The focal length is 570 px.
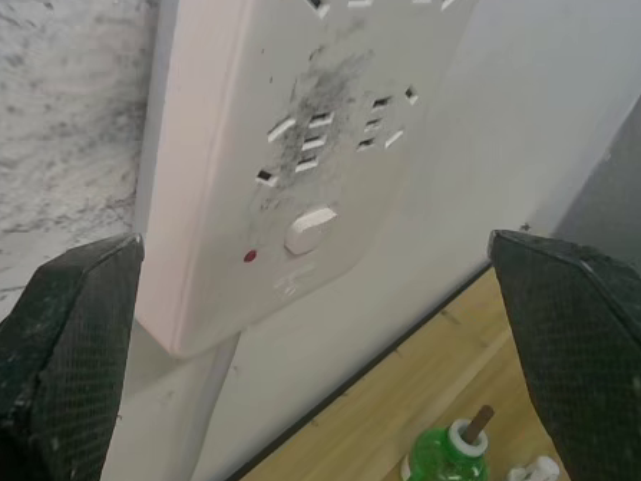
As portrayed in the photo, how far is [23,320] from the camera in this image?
6.7cm

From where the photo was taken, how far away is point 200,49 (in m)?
0.102

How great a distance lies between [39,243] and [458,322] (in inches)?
15.85

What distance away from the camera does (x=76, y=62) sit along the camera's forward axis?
10.5cm

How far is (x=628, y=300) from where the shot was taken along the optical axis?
7.5 centimetres

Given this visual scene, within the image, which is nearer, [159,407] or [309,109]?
[309,109]

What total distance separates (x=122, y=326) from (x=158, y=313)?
0.051 meters

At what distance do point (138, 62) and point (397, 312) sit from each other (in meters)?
0.322

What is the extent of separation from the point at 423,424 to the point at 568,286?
0.329 m

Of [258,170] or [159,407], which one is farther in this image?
[159,407]

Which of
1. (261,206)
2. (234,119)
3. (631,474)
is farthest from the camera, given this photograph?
(261,206)

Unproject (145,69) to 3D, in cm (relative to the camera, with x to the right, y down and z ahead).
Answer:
(-3.9, -3.8, 11.9)

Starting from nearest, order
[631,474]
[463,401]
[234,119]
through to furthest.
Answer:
[631,474] → [234,119] → [463,401]

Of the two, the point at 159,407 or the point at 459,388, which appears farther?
the point at 459,388

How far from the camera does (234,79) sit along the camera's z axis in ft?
0.332

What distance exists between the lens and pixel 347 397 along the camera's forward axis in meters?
0.387

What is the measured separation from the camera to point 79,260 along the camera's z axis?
8.1cm

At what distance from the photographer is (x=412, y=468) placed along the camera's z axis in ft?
1.129

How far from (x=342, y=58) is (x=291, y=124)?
0.018m

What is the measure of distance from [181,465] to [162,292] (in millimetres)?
160

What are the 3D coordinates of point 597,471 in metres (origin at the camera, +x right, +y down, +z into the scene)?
(0.035, 0.029, 0.077)

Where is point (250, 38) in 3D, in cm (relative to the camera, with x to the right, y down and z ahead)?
(-1.3, -3.6, 9.7)

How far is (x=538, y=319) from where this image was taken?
0.092 meters
